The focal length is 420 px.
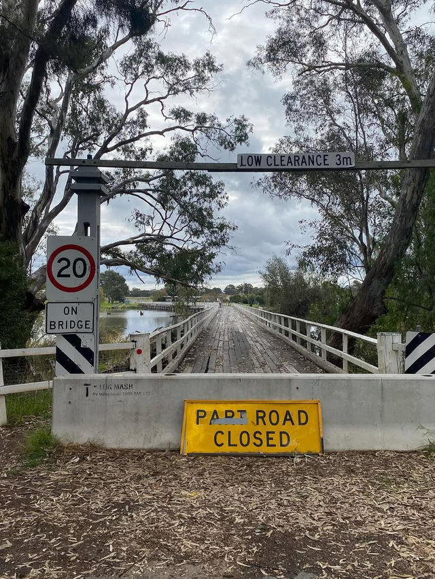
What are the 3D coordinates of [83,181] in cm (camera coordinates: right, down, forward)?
(-172, -140, 545)

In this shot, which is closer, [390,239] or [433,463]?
[433,463]

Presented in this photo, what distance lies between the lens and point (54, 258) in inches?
199

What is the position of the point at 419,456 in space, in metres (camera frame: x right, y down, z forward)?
(2.13, 1.75, 4.45)

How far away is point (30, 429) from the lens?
570 cm

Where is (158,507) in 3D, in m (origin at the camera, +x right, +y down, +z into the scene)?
(-0.48, 1.77, 3.43)

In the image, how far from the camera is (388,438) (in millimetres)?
4621

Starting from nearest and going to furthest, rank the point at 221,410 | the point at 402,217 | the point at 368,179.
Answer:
the point at 221,410, the point at 402,217, the point at 368,179

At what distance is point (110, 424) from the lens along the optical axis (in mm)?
4719

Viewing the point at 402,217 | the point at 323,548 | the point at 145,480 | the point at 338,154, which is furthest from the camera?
the point at 402,217

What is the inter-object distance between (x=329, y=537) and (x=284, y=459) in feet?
4.57

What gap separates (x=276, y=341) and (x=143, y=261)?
682 cm

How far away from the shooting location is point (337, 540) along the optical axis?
2.98m

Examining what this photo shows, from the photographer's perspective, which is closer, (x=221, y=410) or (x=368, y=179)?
(x=221, y=410)

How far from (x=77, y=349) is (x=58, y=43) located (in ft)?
31.0

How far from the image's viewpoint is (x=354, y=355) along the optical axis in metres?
12.4

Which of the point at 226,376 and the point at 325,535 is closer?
the point at 325,535

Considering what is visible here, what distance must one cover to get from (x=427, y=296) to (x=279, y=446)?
27.5ft

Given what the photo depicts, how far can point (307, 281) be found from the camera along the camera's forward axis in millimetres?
34312

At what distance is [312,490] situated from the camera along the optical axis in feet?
12.2

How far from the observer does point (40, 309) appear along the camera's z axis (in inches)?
494

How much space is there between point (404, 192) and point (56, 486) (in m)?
11.6

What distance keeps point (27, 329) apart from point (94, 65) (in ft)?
39.1
